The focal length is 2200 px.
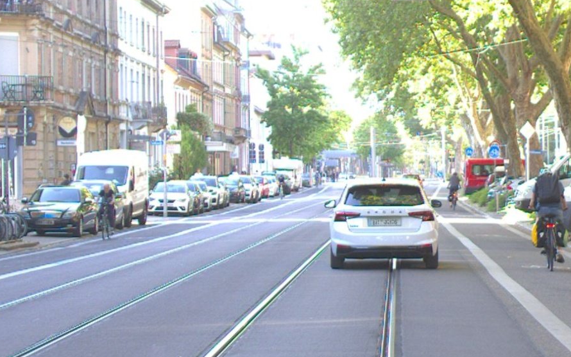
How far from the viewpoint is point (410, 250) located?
111 ft

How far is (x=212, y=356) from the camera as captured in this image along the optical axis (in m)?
17.6

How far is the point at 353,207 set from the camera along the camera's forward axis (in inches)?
1337

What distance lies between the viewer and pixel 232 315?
22402mm

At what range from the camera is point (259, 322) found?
21.5 metres

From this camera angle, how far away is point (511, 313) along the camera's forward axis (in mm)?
22938

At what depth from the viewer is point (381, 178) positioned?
1345 inches

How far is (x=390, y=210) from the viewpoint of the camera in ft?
110

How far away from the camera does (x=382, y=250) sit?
33735 millimetres
